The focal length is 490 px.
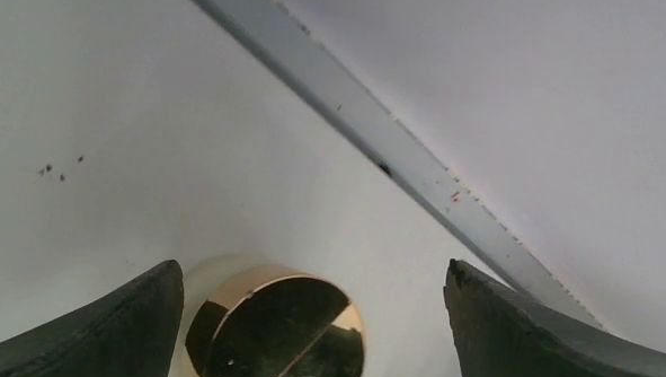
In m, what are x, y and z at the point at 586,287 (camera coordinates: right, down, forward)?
(0.148, 0.058, 0.284)

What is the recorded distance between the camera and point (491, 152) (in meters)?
0.215

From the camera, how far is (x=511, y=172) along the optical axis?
0.219 metres

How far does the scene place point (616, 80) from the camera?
14.8cm

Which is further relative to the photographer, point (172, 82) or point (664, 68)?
point (172, 82)

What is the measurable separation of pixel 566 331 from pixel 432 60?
0.119 m

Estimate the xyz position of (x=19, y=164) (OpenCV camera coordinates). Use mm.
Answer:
(-90, -7, 135)

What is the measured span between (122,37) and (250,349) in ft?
0.340

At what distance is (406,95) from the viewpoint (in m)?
0.209

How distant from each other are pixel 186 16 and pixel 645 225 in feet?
0.644

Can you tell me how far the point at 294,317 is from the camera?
0.128 metres

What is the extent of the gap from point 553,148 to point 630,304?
0.143 meters

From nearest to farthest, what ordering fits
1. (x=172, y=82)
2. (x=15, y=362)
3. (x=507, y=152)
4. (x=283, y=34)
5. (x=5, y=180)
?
(x=15, y=362) → (x=5, y=180) → (x=172, y=82) → (x=283, y=34) → (x=507, y=152)

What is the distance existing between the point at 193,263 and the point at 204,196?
0.077 ft

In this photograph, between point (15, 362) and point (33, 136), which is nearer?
point (15, 362)

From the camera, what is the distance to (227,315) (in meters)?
0.116

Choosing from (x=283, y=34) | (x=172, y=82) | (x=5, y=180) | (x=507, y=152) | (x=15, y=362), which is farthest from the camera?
(x=507, y=152)

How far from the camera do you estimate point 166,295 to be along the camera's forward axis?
0.129 meters

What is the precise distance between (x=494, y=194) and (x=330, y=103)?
98 mm

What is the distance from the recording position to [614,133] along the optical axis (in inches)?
6.56

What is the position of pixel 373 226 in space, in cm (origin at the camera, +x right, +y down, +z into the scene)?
(1.7, 1.7, 21.1)

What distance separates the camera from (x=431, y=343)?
23.3cm
